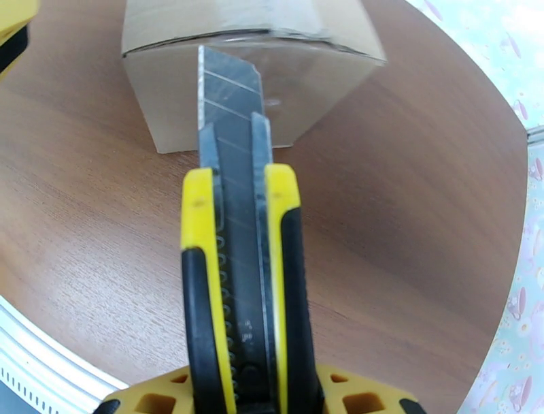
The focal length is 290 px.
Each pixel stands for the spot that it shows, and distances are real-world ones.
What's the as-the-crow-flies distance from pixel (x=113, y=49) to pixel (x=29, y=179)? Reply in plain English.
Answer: Straight-line distance, pixel (x=113, y=49) to pixel (x=29, y=179): 173 mm.
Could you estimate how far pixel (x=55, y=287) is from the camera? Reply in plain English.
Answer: In camera coordinates, pixel (x=55, y=287) has a depth of 228 mm.
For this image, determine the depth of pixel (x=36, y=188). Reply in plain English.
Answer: The camera sees pixel (x=36, y=188) at a depth of 225 mm.
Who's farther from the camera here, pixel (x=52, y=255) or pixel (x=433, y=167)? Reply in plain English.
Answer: Between pixel (x=52, y=255) and pixel (x=433, y=167), the object deeper in the scene is pixel (x=433, y=167).
